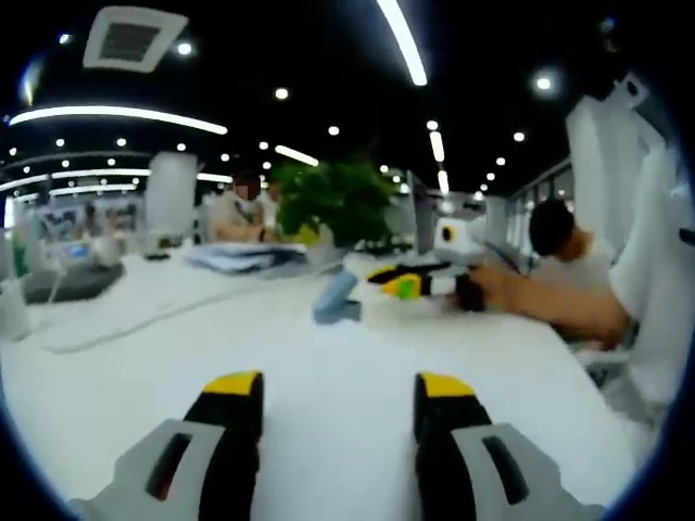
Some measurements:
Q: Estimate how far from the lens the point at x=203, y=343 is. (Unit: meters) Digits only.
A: 0.187
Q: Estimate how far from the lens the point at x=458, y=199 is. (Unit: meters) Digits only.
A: 5.447
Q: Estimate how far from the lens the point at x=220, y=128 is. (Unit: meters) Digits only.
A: 3.344
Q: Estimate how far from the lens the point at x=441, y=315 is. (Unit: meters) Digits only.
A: 0.311
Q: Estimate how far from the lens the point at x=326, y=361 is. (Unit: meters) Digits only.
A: 0.190
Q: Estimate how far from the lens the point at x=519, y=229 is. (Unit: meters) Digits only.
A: 4.564
